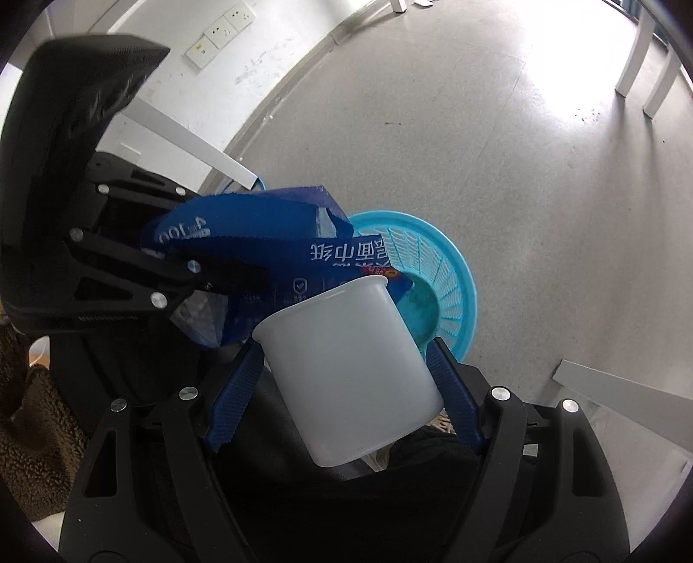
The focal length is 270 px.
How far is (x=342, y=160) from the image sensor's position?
2.002 feet

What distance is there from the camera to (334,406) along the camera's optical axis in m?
0.089

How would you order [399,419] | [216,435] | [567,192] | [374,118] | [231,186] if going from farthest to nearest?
[231,186]
[374,118]
[567,192]
[399,419]
[216,435]

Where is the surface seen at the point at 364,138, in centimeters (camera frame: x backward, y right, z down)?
(-59.8, 4.4, -33.9)

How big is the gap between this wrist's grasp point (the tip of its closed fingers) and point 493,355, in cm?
43.9

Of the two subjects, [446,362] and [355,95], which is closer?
[446,362]

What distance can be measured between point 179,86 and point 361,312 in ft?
2.610

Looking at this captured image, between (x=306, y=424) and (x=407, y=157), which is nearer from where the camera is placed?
(x=306, y=424)

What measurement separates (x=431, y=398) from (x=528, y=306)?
46.3 cm

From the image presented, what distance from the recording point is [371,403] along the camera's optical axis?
8.9cm

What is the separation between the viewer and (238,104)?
664mm

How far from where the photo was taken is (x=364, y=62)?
644mm

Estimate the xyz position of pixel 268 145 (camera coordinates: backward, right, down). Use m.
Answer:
(-0.709, -0.238, -0.389)

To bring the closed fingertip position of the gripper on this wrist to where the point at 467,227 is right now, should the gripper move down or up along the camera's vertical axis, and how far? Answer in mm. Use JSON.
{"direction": "up", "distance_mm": 130}

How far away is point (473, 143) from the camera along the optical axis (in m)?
0.498

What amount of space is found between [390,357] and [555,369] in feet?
1.725

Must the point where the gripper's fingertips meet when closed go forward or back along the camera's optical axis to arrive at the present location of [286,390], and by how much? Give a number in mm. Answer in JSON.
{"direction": "back", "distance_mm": 36}

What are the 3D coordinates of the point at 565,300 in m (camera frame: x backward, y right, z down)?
(-0.394, 0.438, 0.052)

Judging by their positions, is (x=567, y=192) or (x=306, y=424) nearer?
(x=306, y=424)

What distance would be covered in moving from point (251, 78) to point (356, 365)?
900 mm

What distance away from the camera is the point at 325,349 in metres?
0.094

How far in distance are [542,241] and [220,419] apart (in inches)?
22.57

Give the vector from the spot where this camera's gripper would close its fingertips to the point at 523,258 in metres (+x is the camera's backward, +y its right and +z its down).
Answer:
(-0.308, 0.346, -0.067)

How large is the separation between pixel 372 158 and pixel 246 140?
0.452 m

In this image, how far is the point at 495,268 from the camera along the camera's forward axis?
0.458 metres

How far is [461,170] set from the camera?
0.502 metres

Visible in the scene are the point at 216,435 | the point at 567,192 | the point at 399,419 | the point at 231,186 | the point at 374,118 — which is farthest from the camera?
the point at 231,186
